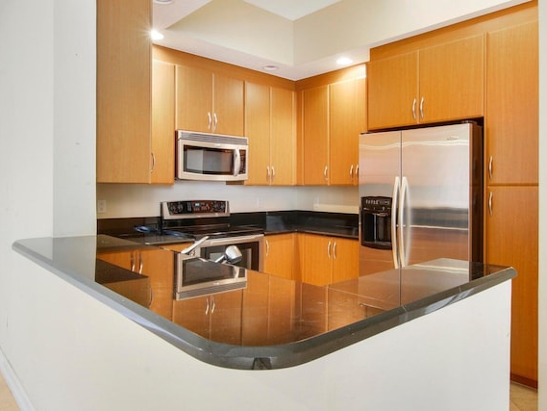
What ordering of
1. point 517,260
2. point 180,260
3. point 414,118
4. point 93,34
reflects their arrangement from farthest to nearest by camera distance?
point 414,118, point 517,260, point 93,34, point 180,260

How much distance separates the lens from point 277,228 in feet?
14.6

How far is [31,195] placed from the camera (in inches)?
87.1

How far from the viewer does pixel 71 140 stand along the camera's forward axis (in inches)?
77.0

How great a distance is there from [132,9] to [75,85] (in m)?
0.52

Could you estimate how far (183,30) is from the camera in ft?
10.2

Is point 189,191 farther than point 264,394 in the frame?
Yes

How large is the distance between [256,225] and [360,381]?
11.7 feet

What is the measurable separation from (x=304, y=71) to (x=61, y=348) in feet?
10.8

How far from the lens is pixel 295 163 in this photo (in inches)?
172

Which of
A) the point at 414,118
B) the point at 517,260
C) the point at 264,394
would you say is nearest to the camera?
the point at 264,394

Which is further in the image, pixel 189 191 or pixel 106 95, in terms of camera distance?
pixel 189 191

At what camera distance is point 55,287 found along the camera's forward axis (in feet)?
5.17

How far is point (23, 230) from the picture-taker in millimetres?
2331

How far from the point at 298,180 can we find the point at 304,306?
3.49 metres

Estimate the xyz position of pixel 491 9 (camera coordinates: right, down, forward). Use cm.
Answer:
(140, -126, 264)

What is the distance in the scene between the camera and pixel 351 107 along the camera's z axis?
381 centimetres

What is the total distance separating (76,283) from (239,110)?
287 cm

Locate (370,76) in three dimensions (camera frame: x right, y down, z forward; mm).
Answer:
(806, -1068, 3428)

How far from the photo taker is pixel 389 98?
3.30 metres

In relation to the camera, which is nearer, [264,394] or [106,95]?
[264,394]

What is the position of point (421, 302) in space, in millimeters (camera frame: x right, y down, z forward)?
(332, 218, 924)

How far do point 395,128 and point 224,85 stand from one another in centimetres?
156
